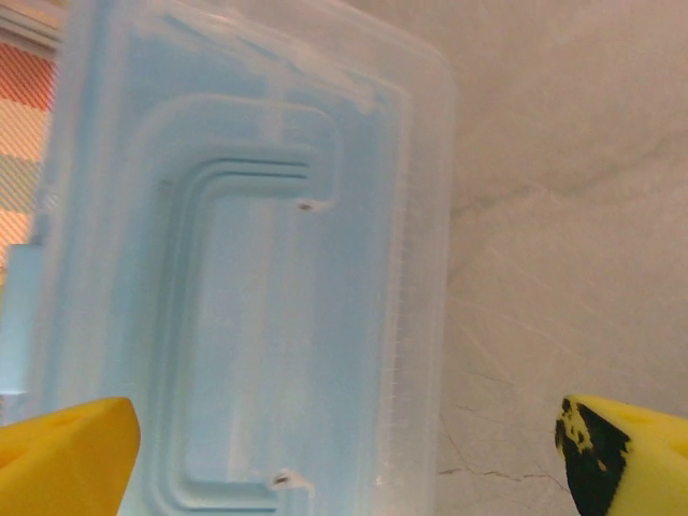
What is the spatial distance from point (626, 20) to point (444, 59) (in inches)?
3.33

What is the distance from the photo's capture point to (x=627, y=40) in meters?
0.166

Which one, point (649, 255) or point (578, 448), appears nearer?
point (578, 448)

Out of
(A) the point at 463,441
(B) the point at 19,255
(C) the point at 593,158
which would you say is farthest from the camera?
(A) the point at 463,441

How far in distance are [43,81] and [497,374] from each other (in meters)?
0.831

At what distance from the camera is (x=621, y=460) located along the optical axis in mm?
72

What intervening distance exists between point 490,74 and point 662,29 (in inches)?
2.67

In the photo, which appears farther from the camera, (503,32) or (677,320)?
(503,32)

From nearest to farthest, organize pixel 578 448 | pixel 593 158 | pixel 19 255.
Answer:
pixel 578 448 → pixel 19 255 → pixel 593 158

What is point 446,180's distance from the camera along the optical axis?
0.708 ft

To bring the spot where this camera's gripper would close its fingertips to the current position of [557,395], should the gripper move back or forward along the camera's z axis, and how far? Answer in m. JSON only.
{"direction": "forward", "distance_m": 0.074}

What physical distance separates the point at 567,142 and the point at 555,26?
5.6 centimetres

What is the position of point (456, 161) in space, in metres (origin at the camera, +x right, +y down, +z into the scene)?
(0.059, -0.049, 0.213)

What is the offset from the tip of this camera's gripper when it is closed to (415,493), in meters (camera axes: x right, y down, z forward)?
(0.036, 0.079, 0.111)

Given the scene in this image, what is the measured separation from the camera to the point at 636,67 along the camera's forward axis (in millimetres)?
163

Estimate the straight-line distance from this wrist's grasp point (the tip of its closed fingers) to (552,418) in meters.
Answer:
0.116

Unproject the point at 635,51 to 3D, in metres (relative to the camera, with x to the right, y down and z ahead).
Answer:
(0.116, -0.082, 0.164)

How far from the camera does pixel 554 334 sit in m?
0.171

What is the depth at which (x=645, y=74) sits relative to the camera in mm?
160

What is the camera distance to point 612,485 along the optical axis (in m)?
0.075

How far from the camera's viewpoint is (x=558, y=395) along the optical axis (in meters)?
0.167

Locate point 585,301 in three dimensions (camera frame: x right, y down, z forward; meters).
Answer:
(0.097, 0.016, 0.165)

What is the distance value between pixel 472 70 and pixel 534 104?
42 millimetres

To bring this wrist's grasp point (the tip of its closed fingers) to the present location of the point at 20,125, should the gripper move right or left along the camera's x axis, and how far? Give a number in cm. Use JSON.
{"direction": "left", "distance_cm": 51.1}

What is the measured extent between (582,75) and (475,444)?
0.544ft

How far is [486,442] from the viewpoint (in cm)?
18.4
